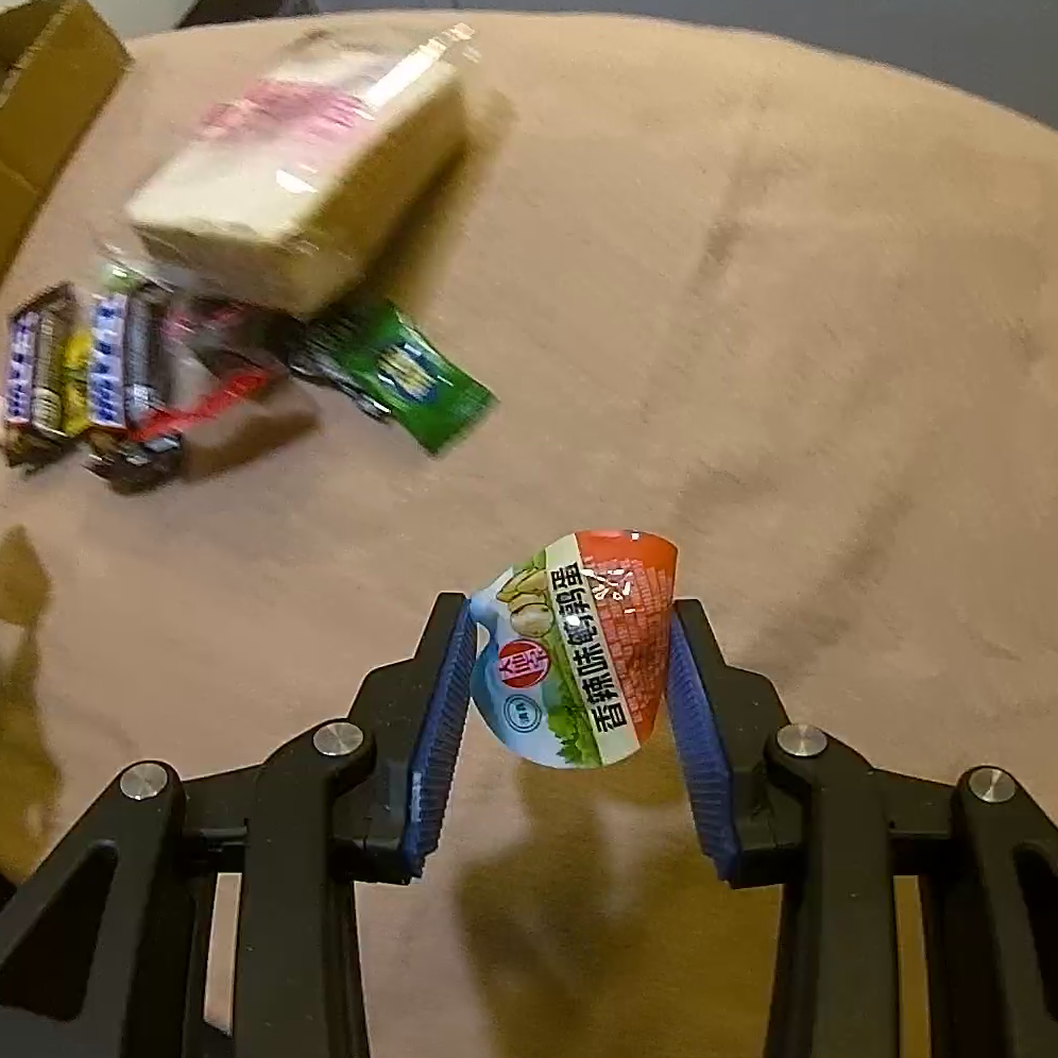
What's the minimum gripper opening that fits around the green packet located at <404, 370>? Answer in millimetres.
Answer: Something like 30 millimetres.
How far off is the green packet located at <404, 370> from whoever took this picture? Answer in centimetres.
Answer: Depth: 18.9 centimetres.
